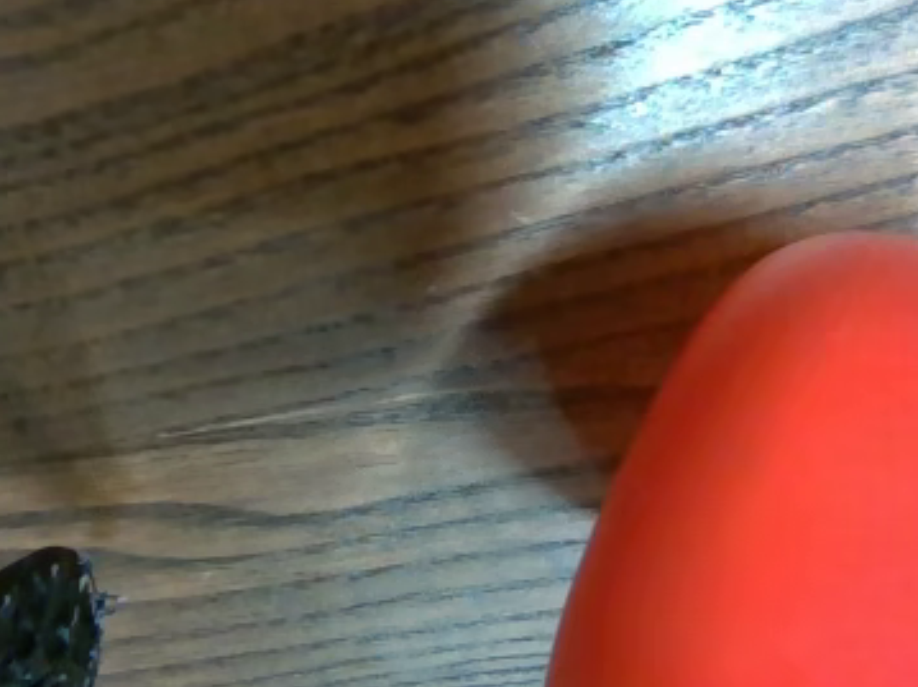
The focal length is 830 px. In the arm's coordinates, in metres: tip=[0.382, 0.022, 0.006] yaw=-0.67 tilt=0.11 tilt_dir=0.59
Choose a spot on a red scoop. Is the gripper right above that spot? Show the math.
Red scoop: at (847, 591)
Where the gripper would land: (490, 528)
Gap right in the picture ≈ 0.026 m
Gap up in the picture ≈ 0.024 m, after correcting for the viewing angle (in raw pixels, the point is below the landing spot)
Picture right, in the arm's axes = (cos(yaw), sin(yaw)) = (cos(-0.67), sin(-0.67)) = (0.784, -0.621)
Picture up, in the arm's axes = (-sin(yaw), cos(yaw)) = (0.621, 0.784)
Move = gap right * picture right + gap up * picture up = 0.026 * (0.784, -0.621) + 0.024 * (0.621, 0.784) = (0.035, 0.003) m
Goal = tip + move = (0.382, 0.022) + (0.035, 0.003) = (0.417, 0.025) m
Length of the move = sqrt(0.035^2 + 0.003^2) = 0.035 m
Lined up (within 0.02 m)? 0.035 >= 0.02, so no
